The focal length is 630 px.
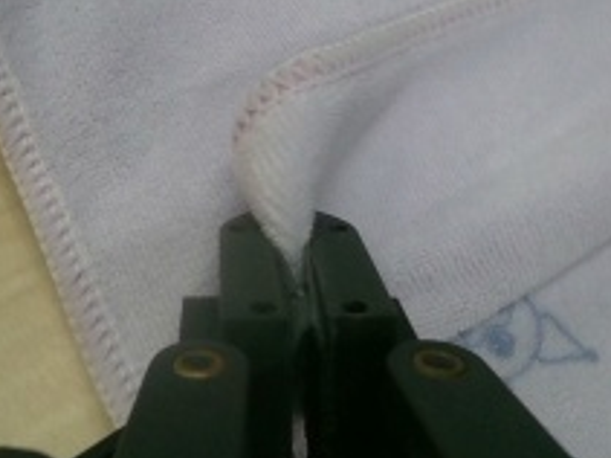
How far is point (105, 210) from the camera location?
10.0 centimetres

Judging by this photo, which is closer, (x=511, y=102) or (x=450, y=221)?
(x=450, y=221)

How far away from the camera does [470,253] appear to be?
0.133 m

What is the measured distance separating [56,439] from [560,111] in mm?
142

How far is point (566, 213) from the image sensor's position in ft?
0.490

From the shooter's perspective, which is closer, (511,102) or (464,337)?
(464,337)

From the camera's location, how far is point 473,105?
0.159 m

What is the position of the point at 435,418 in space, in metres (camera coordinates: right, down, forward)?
(0.013, 0.019, 0.065)

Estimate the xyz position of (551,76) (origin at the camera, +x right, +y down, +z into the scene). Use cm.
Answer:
(6.3, -4.0, 17.3)

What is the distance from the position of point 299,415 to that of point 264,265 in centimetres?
2.2

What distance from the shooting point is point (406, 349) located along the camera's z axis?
76 mm

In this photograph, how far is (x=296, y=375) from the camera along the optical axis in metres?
0.088

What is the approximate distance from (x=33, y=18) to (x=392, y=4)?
0.092 metres

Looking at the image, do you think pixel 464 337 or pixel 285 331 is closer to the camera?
pixel 285 331

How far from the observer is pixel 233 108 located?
0.408ft

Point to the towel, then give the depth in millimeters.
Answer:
[482, 79], 165 millimeters

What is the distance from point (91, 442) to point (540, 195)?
0.356 feet

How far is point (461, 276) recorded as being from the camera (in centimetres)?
12.9
